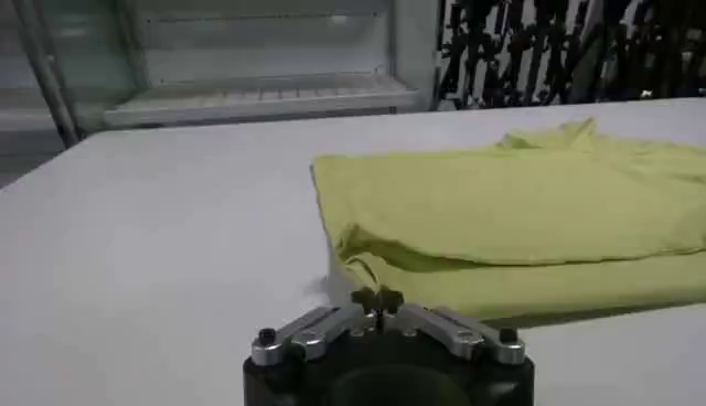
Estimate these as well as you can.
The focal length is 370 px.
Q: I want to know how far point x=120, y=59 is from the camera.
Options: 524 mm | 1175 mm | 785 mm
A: 1175 mm
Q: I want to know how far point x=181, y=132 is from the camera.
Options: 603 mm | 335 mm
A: 603 mm
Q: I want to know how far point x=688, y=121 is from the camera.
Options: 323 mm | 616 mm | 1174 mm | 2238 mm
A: 616 mm
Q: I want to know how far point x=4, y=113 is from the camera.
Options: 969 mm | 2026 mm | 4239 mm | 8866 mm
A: 969 mm
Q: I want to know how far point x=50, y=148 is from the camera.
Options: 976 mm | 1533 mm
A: 976 mm
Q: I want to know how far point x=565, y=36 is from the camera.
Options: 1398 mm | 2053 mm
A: 1398 mm
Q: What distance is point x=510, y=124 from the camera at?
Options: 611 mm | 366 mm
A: 611 mm
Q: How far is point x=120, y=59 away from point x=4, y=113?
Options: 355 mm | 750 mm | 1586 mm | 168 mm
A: 355 mm
